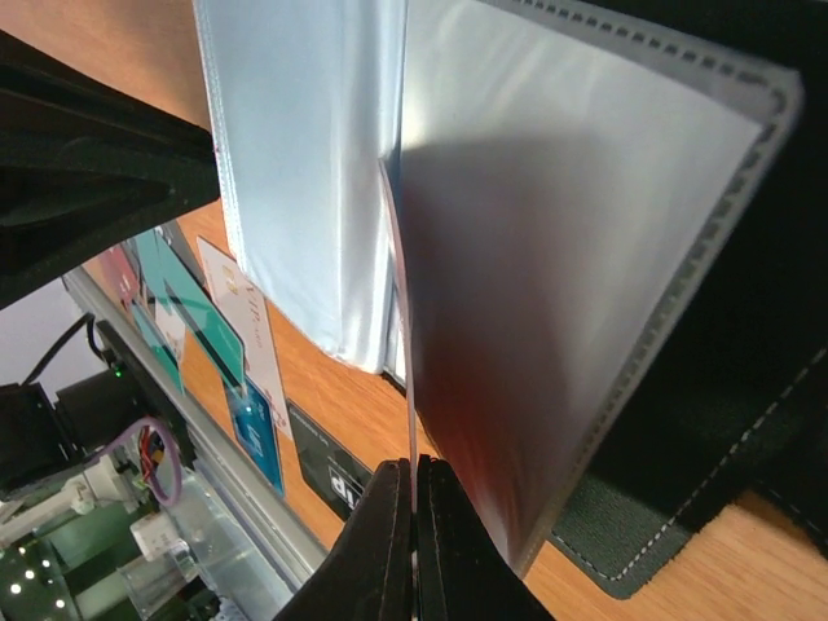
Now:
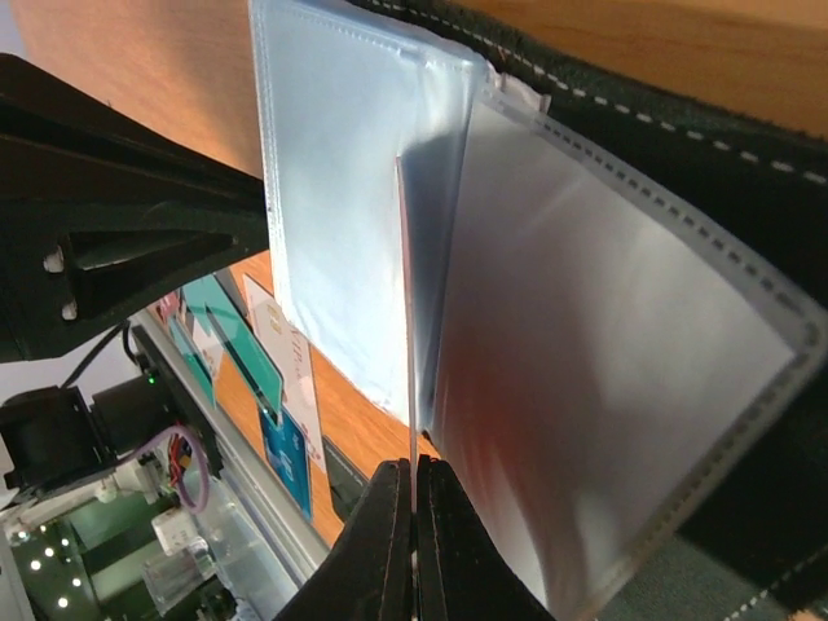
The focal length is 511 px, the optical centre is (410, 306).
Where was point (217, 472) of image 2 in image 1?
[191, 463]
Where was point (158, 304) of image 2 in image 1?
[119, 290]
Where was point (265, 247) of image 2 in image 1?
[213, 197]
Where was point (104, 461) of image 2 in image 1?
[71, 458]
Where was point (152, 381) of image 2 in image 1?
[118, 374]
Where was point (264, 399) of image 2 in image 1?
[227, 371]
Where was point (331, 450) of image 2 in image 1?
[295, 413]
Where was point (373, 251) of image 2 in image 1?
[310, 166]
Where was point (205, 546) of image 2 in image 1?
[186, 548]
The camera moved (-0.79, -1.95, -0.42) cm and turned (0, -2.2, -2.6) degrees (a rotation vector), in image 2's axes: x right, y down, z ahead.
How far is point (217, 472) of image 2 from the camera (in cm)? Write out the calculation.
Same point in image 1: (191, 463)
Lens distortion: small
Corrected for the turn = (191, 463) rotated by (0, 2.2, 2.6) degrees = (207, 451)
Disparity in y = 451 - 472 = -21 px
Pixels from centre = 451 - 306 = 145 px
Depth = (focal length · move down - pixels from centre · move ahead) / disparity = (511 · (-1.95) - 145 · (-0.42)) / (-21) = (-996.45 - (-60.9)) / (-21) = -935.55 / (-21) = 44.5 cm
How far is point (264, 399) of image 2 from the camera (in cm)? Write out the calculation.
Same point in image 1: (227, 371)
Lens distortion: small
Corrected for the turn = (227, 371) rotated by (0, 2.2, 2.6) degrees = (246, 362)
Disparity in y = 362 - 399 = -37 px
Pixels from centre = 362 - 306 = 56 px
Depth = (focal length · move down - pixels from centre · move ahead) / disparity = (511 · (-1.95) - 56 · (-0.42)) / (-37) = (-996.45 - (-23.52)) / (-37) = -972.93 / (-37) = 26.3 cm
